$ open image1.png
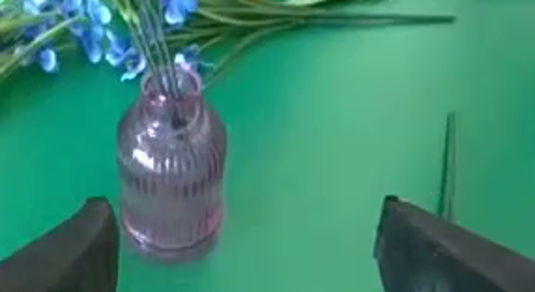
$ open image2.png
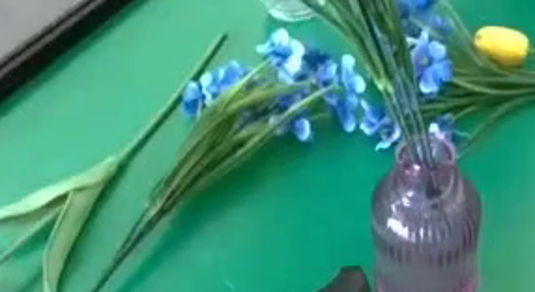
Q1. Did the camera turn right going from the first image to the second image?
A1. No

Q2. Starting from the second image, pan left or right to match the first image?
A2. Right

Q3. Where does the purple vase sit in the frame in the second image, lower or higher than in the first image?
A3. Lower

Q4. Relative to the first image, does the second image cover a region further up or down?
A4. Up

